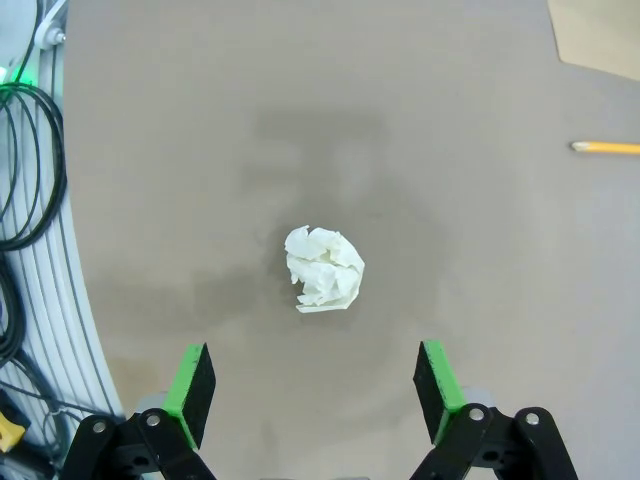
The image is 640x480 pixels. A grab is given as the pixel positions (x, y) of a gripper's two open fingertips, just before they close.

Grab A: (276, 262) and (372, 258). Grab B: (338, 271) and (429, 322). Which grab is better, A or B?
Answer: A

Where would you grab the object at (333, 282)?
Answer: [[274, 274], [378, 258]]

